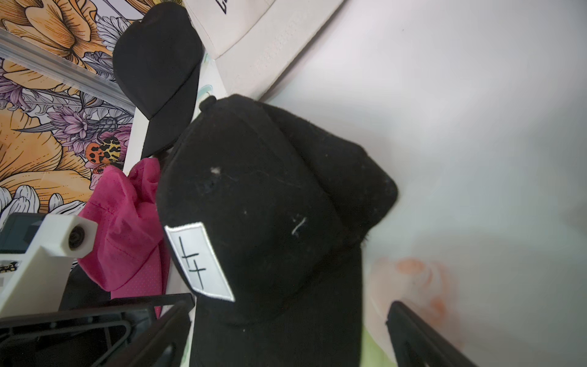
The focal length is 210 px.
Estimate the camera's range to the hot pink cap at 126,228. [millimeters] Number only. 241
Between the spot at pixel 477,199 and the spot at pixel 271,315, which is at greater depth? spot at pixel 271,315
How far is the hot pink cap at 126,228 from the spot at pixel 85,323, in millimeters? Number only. 140
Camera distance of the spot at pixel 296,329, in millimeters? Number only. 119
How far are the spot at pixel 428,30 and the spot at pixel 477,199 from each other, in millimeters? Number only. 89
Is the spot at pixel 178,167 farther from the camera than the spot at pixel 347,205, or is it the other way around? spot at pixel 178,167
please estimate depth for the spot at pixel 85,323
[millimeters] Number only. 123
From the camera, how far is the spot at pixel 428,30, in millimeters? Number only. 113
